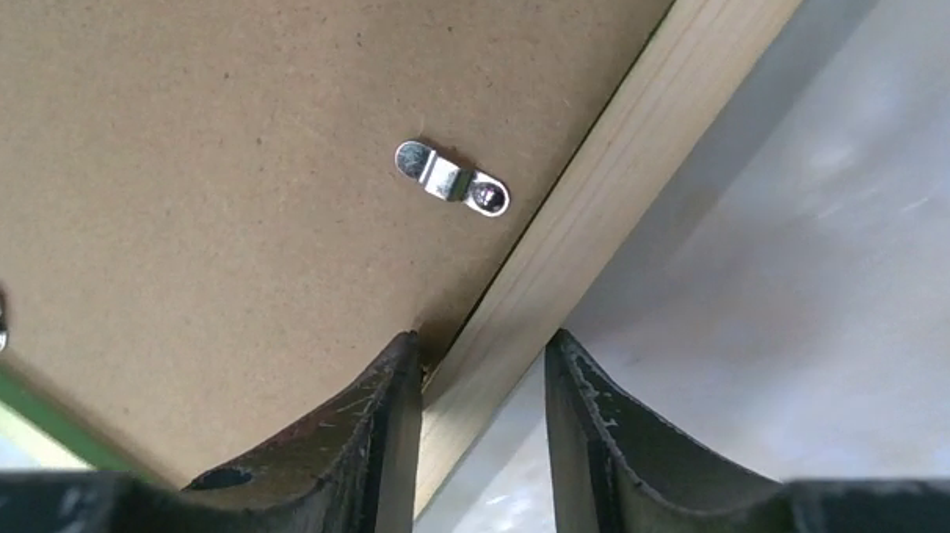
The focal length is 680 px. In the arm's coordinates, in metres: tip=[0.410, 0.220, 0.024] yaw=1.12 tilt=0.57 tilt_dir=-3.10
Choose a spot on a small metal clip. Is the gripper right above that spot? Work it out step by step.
Small metal clip: pixel (456, 182)
Going straight down, the gripper lands at: (487, 342)
Offset right in the picture: about -0.007 m
Offset up in the picture: about 0.035 m
Picture right, in the arm's axes = (cos(yaw), sin(yaw)) = (cos(1.12), sin(1.12)) = (0.436, 0.900)
Picture up, in the arm's axes = (-sin(yaw), cos(yaw)) = (-0.900, 0.436)
Move = offset right * picture right + offset up * picture up = -0.007 * (0.436, 0.900) + 0.035 * (-0.900, 0.436) = (-0.035, 0.009) m
New position = tip + move = (0.410, 0.220) + (-0.035, 0.009) = (0.375, 0.229) m
Distance to move = sqrt((-0.035)^2 + 0.009^2) = 0.036 m
Lined up (within 0.02 m)? 0.036 >= 0.02, so no
